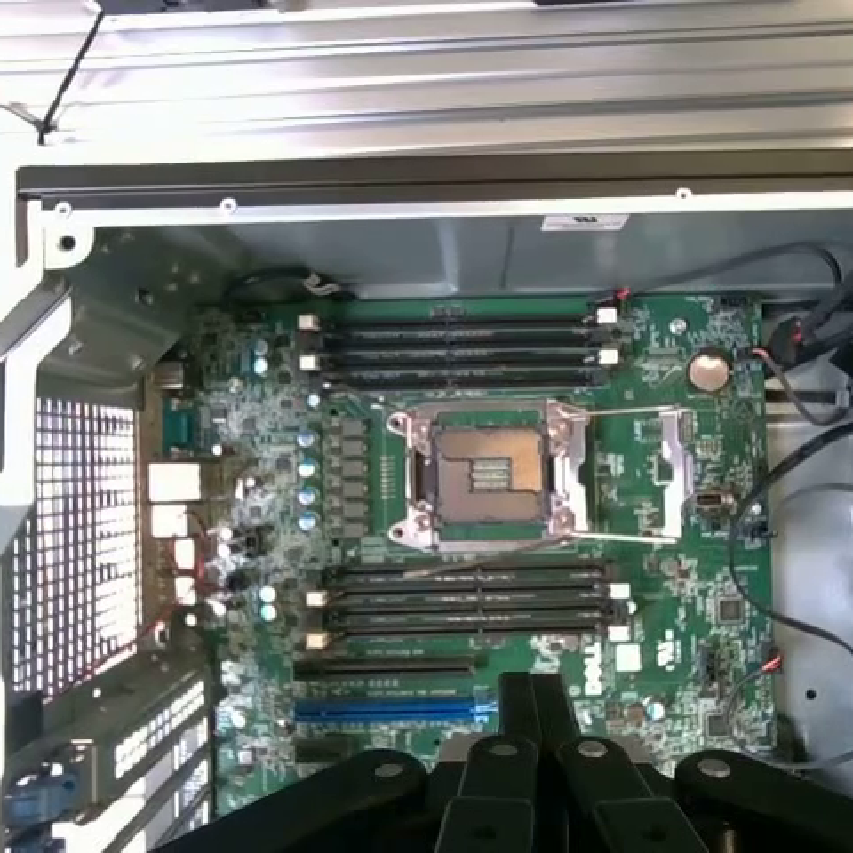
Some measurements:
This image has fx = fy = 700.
Operator: I'm curious how wide the CPU socket at [491, 462] is.
Robot: About 8.7 cm
Operator: Based on this photo, what's the distance between the motherboard at [459, 493] and the CPU socket at [491, 462]?
Robot: About 2.2 cm
